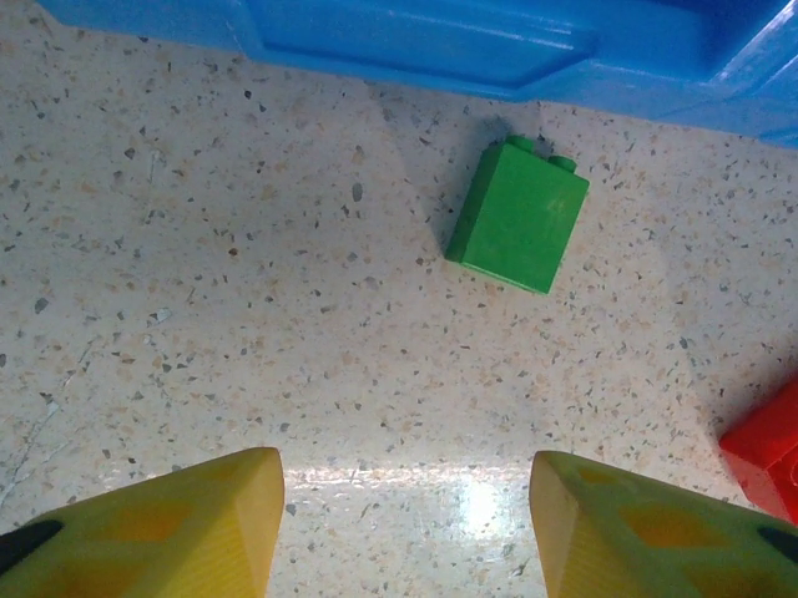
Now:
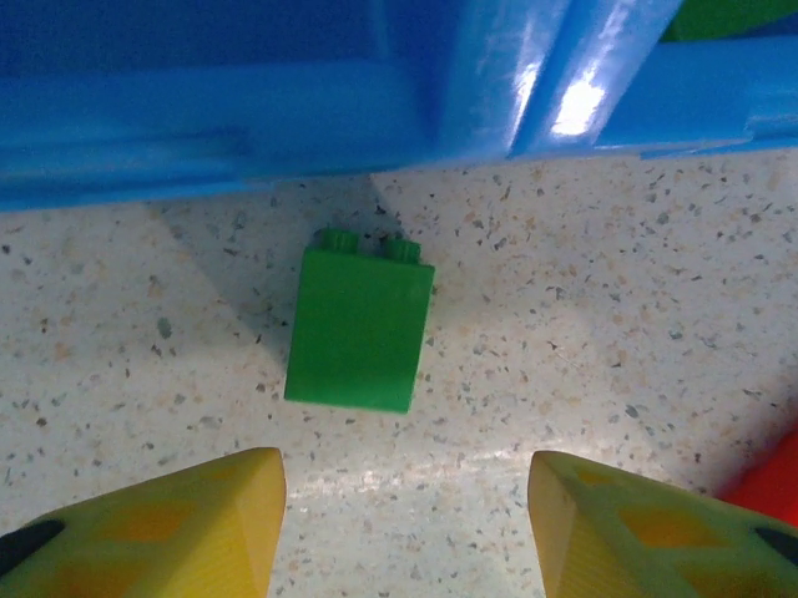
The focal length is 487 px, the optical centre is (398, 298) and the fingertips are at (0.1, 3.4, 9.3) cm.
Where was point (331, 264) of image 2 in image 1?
[520, 159]
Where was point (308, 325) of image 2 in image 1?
[492, 205]
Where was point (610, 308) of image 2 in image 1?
[683, 255]
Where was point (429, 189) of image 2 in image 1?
[578, 130]
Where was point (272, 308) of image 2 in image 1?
[444, 195]
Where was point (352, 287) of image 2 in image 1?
[530, 182]
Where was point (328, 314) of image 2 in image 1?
[508, 200]
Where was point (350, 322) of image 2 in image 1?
[522, 210]
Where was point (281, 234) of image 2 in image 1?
[465, 137]
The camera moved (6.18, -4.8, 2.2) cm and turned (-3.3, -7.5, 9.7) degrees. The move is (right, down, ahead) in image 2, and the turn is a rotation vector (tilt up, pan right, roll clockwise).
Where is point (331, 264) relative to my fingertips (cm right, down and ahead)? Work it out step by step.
Same point in image 1: (520, 159)
Lens distortion: small
With the camera's turn undone = (520, 159) rotated by (3.3, 7.5, -9.7) degrees = (564, 96)
Parallax in x = 564 - 331 = 233 px
Pixels from centre = 564 - 398 = 166 px
Depth = (focal length · move right - pixels from centre · move ahead) / parallax = (487 · 6.18 - 166 · 2.2) / 233 = (3009.66 - 365.2) / 233 = 2644.46 / 233 = 11.3 cm
Right of the camera = (x - centre x) · depth / focal length = (331 - 398) · 11.3 / 487 = -1.6 cm
Down from the camera = (y - centre y) · depth / focal length = (264 - 298) · 11.3 / 487 = -0.8 cm
Offset = (right, down, depth) - fingertips = (-1.6, -0.8, 11.3) - (0.1, 3.4, 9.3) = (-1.7, -4.2, 2.0) cm
Between the fingers? no
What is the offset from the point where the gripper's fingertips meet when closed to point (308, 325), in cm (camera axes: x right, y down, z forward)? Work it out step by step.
Same point in image 1: (492, 205)
Lens distortion: small
With the camera's turn undone = (492, 205) rotated by (3.3, 7.5, -9.7) degrees = (541, 151)
Parallax in x = 541 - 308 = 233 px
Pixels from centre = 541 - 398 = 143 px
Depth = (focal length · move right - pixels from centre · move ahead) / parallax = (487 · 6.18 - 143 · 2.2) / 233 = (3009.66 - 314.6) / 233 = 2695.06 / 233 = 11.6 cm
Right of the camera = (x - centre x) · depth / focal length = (308 - 398) · 11.6 / 487 = -2.1 cm
Down from the camera = (y - centre y) · depth / focal length = (325 - 298) · 11.6 / 487 = 0.6 cm
Offset = (right, down, depth) - fingertips = (-2.1, 0.6, 11.6) - (0.1, 3.4, 9.3) = (-2.2, -2.8, 2.3) cm
Between the fingers? no
